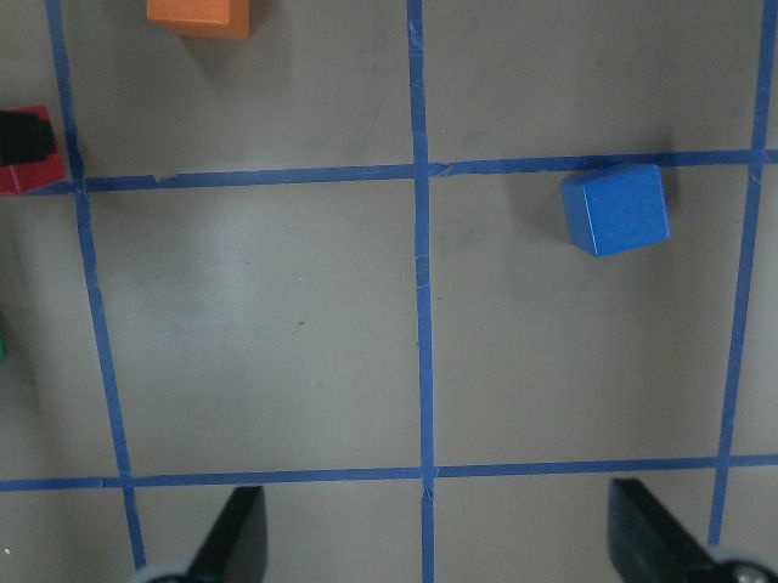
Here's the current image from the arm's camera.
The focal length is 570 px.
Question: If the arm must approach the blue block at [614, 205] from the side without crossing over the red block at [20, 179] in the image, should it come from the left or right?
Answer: right

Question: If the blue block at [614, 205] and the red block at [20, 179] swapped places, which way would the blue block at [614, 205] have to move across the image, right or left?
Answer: left

